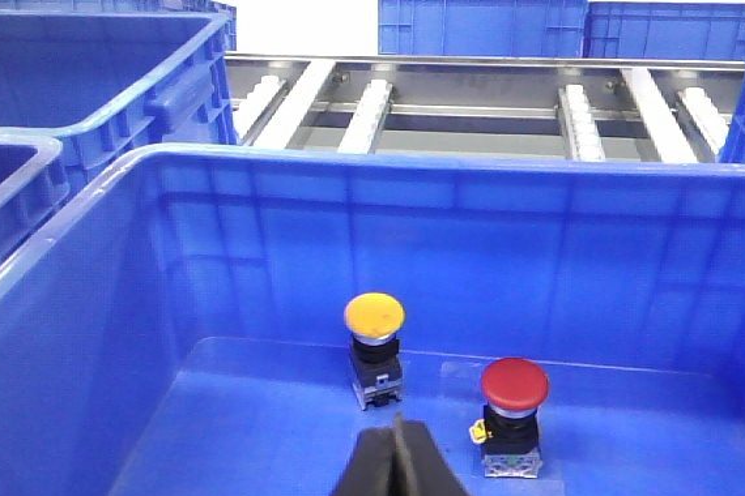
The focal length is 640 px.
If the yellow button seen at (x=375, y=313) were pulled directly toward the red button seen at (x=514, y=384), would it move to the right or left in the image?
right
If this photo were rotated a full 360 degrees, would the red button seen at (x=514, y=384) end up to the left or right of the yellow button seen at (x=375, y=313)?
right
